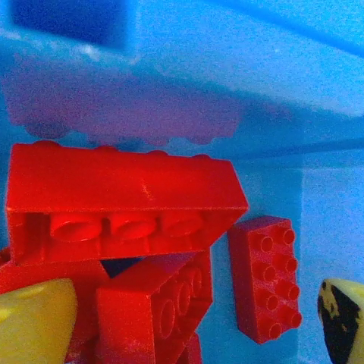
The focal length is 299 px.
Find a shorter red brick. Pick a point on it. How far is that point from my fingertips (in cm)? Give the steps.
Where the fingertips would meet: at (197, 295), depth ≈ 9.3 cm
Shorter red brick: at (264, 278), depth ≈ 15.8 cm
Forward = object depth − fingertip depth = 15.8 − 9.3 = 6.5 cm
Right of the fingertips ≈ 3.7 cm
Down from the fingertips ≈ 1.5 cm
Straight-line distance = √(forward² + right² + down²) = √(6.5² + 3.7² + 1.5²) = 7.6 cm
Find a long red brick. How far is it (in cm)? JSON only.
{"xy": [120, 204], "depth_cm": 7.3}
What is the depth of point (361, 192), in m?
0.163
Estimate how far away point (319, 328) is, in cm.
18.4
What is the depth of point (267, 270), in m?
0.160
